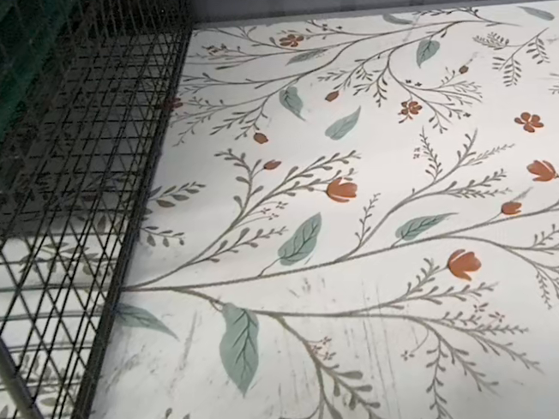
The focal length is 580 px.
Operator: Need the closer of pixel (196, 8) and pixel (98, 227) to the camera.
Robot: pixel (98, 227)
Operator: distance camera pixel (405, 177)
(in millimetres)
Robot: 295
Operator: Estimate the camera's range to pixel (172, 156). (in millimetres)
Robot: 333
Operator: Depth estimate for pixel (243, 120), please. (in millimetres)
Robot: 348
Operator: Estimate how far from the lens pixel (269, 63) is. (in millimetres)
Robot: 386
Operator: Tell me the distance between the camera and pixel (119, 309). (in millimetres)
Robot: 269
